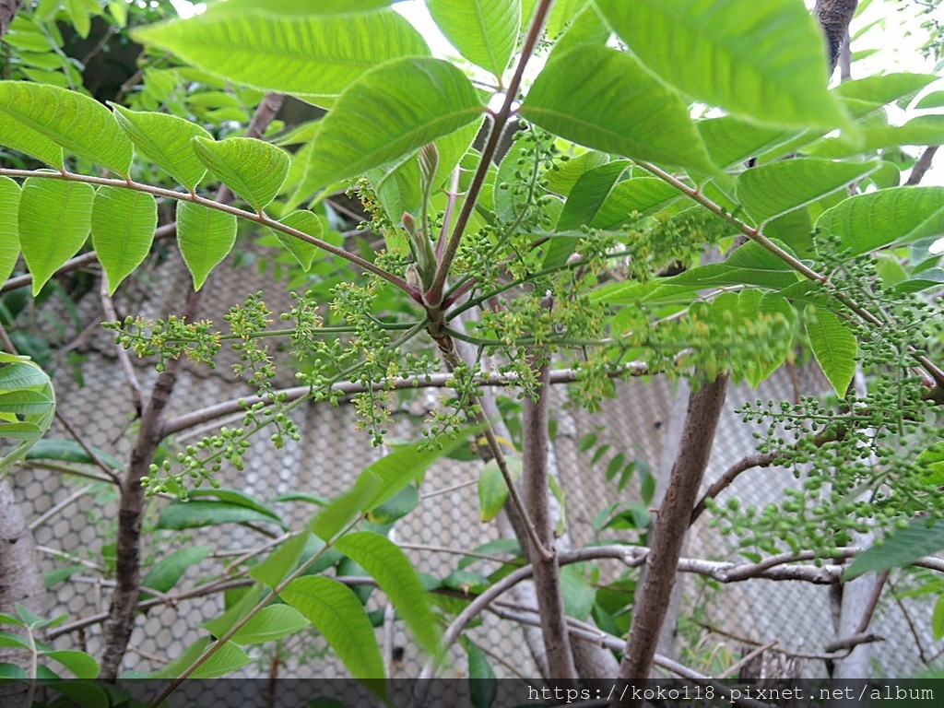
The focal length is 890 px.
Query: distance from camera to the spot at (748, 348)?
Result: From the viewpoint of this photo, the spot at (748, 348) is 34.5 centimeters away.
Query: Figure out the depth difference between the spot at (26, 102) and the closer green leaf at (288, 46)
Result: The distance from the camera to the spot at (26, 102) minus the distance to the green leaf at (288, 46) comes out to 5.3 centimeters.
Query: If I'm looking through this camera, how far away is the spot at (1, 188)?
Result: The distance from the camera to the spot at (1, 188) is 45.5 centimeters.
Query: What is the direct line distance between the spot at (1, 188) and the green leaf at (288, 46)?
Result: Straight-line distance, the spot at (1, 188) to the green leaf at (288, 46): 20.7 centimeters.
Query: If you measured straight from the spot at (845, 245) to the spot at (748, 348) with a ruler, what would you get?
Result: The real-world distance between the spot at (845, 245) and the spot at (748, 348) is approximately 9.6 centimeters.
